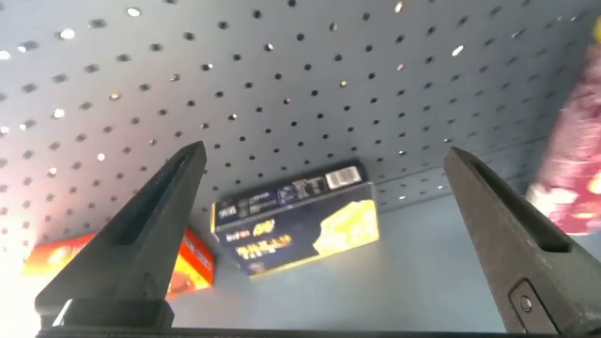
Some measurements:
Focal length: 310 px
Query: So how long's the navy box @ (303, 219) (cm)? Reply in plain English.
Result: That's around 16.0 centimetres.
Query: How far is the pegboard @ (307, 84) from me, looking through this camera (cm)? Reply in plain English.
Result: 26.2 centimetres from the camera.
